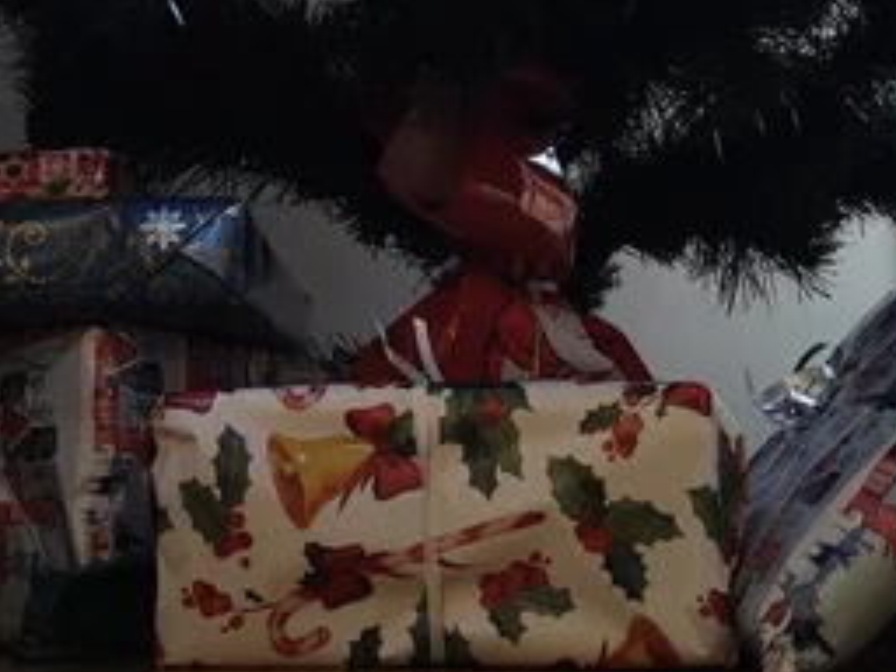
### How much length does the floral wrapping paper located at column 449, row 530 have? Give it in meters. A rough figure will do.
0.3 m end to end.

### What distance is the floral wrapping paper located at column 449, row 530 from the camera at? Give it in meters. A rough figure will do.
Somewhere near 1.4 m.

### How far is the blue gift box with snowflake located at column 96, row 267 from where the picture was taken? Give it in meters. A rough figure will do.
Estimated at 1.6 m.

